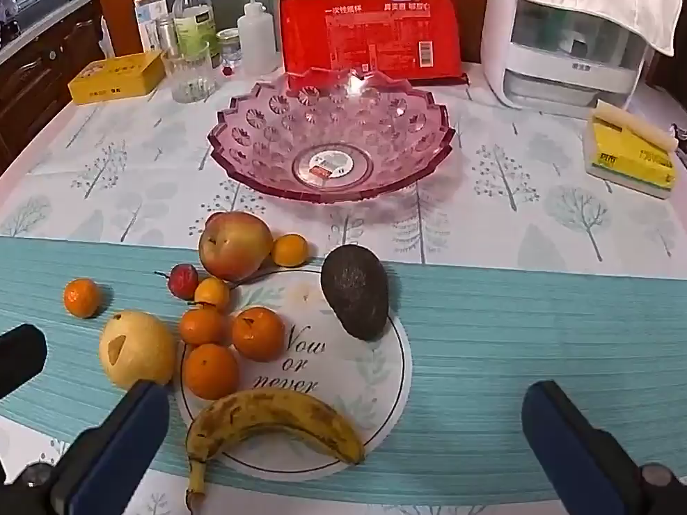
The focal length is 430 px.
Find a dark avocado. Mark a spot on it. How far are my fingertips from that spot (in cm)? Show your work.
Where the fingertips would meet: at (348, 376), depth ≈ 12.9 cm
Dark avocado: at (356, 292), depth ≈ 34.4 cm
Forward = object depth − fingertip depth = 34.4 − 12.9 = 21.5 cm
Right of the fingertips ≈ 0.8 cm
Down from the fingertips ≈ -0.9 cm
Total distance = √(forward² + right² + down²) = √(21.5² + 0.8² + (-0.9)²) = 21.5 cm
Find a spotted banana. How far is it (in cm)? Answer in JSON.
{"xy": [268, 428], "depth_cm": 31.4}
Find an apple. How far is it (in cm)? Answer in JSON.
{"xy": [234, 245], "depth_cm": 36.2}
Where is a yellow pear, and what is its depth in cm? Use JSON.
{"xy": [136, 348], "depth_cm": 30.0}
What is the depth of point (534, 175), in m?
0.510
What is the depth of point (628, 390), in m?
0.322
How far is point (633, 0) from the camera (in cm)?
41.8
